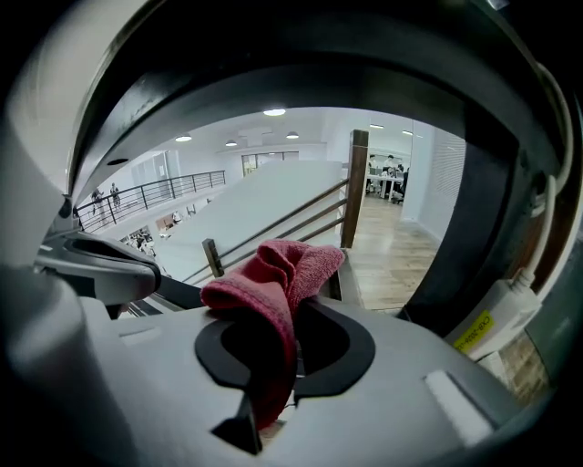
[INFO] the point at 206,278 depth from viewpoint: 2.33 m.
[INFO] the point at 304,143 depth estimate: 5.84 m.
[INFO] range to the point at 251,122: 4.63 m.
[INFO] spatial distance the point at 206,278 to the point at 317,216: 2.36 m.
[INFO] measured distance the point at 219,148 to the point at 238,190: 6.57 m.
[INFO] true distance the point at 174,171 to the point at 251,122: 3.79 m.
